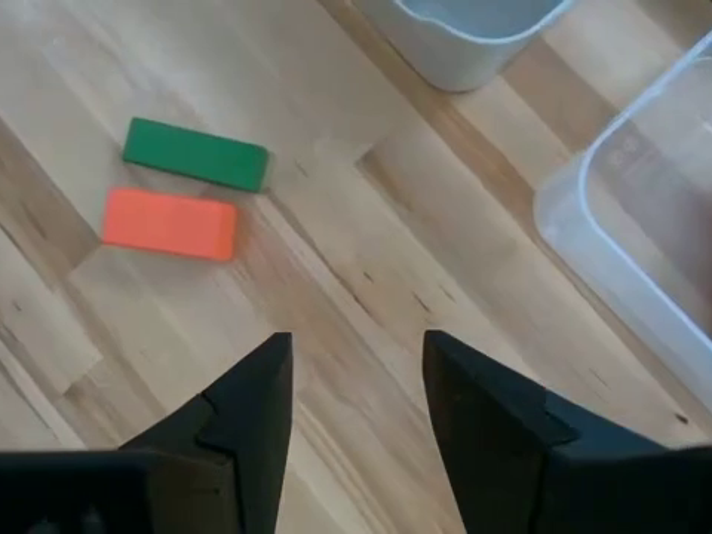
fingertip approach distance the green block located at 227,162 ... 0.161m
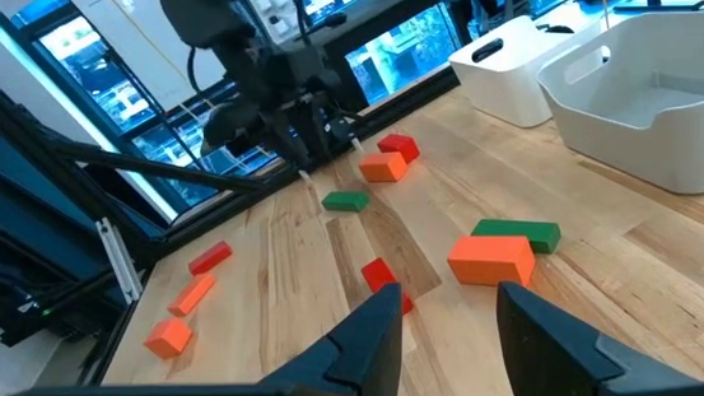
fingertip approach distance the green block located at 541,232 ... 0.222m
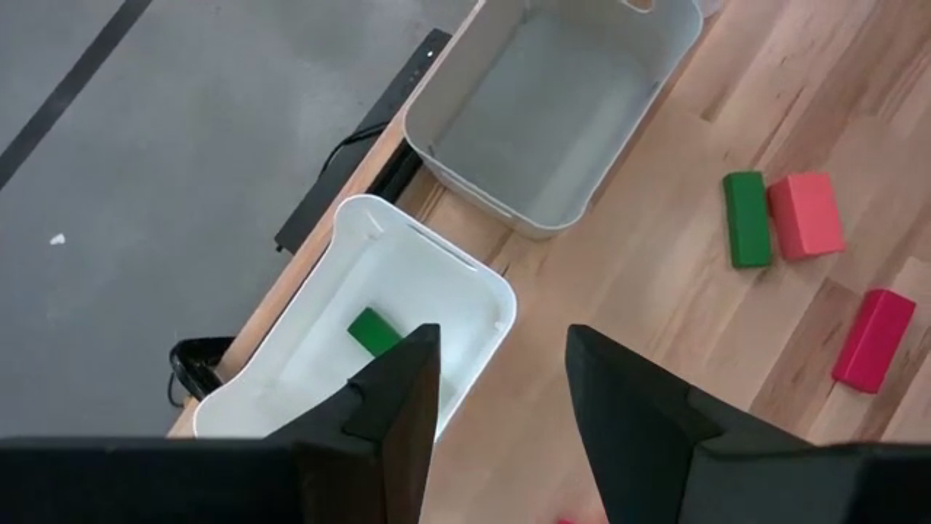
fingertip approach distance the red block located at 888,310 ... 0.211m
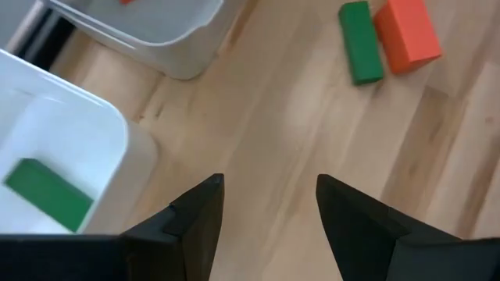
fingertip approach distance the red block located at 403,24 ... 0.137m
